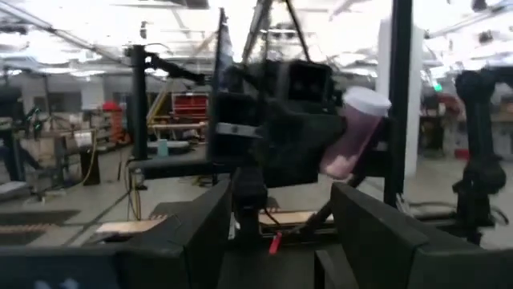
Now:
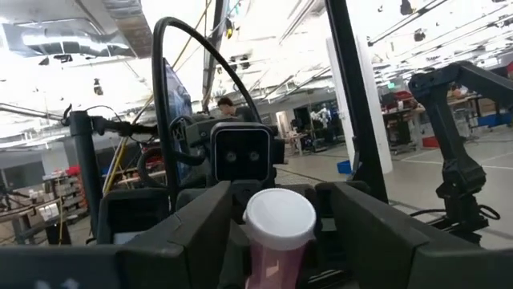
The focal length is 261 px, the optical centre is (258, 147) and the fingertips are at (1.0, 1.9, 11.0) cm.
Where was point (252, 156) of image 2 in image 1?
[312, 88]
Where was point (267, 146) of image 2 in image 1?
[325, 81]
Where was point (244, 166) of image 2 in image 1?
[306, 94]
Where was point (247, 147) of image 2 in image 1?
[310, 80]
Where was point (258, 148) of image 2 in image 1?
[318, 83]
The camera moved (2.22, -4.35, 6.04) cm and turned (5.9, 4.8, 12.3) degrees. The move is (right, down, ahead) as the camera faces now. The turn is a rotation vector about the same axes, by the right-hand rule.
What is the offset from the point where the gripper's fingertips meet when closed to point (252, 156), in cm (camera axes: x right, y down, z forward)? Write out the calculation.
Same point in image 1: (312, 88)
Lens distortion: small
Without the rotation = (312, 88) rotated by (-5.9, -4.8, -12.3) degrees = (278, 109)
Disparity in y = 109 - 156 = -47 px
Pixels from centre = 109 - 147 = -38 px
Depth = (focal length * move down - pixels from centre * move ahead) / disparity = (261 * (-4.35) - (-38) * 6.04) / (-47) = (-1135.35 - (-229.52)) / (-47) = -905.83 / (-47) = 19.3 cm
Right of the camera = (x - centre x) * depth / focal length = (252 - 258) * 19.3 / 261 = -0.4 cm
Down from the camera = (y - centre y) * depth / focal length = (156 - 147) * 19.3 / 261 = 0.7 cm
Offset = (right, down, depth) - fingertips = (-0.4, 0.7, 19.3) - (1.0, 1.9, 11.0) = (-1.4, -1.2, 8.3) cm
Between the fingers? no
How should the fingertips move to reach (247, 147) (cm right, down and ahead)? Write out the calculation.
Same point in image 1: (310, 80)
Lens distortion: small
Without the rotation = (310, 80) rotated by (-5.9, -4.8, -12.3) degrees = (275, 102)
Disparity in y = 102 - 147 = -45 px
Pixels from centre = 102 - 147 = -45 px
Depth = (focal length * move down - pixels from centre * move ahead) / disparity = (261 * (-4.35) - (-45) * 6.04) / (-45) = (-1135.35 - (-271.8)) / (-45) = -863.55 / (-45) = 19.2 cm
Right of the camera = (x - centre x) * depth / focal length = (247 - 258) * 19.2 / 261 = -0.8 cm
Down from the camera = (y - centre y) * depth / focal length = (147 - 147) * 19.2 / 261 = 0.0 cm
Offset = (right, down, depth) - fingertips = (-0.8, 0.0, 19.2) - (1.0, 1.9, 11.0) = (-1.8, -1.9, 8.2) cm
Between the fingers? no
